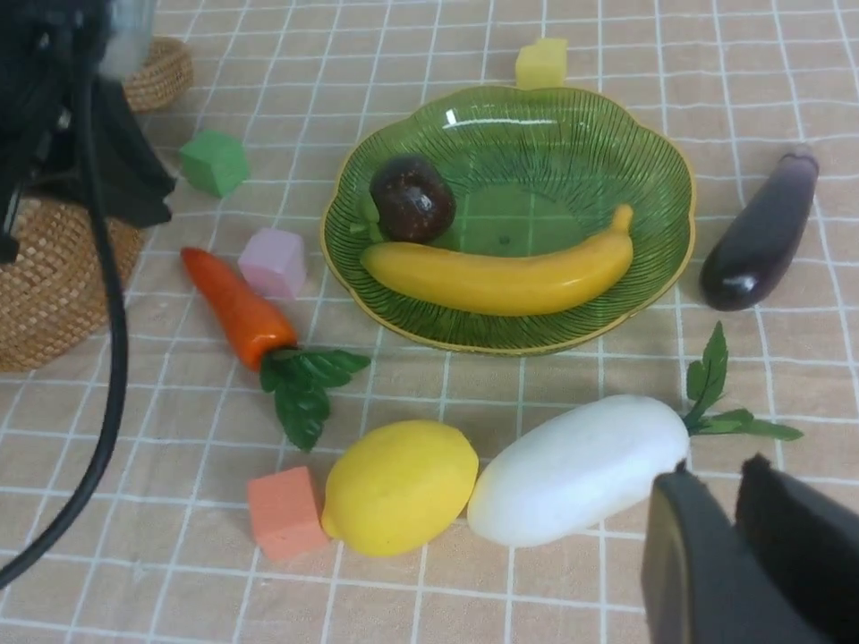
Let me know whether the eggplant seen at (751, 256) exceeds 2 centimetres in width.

Yes

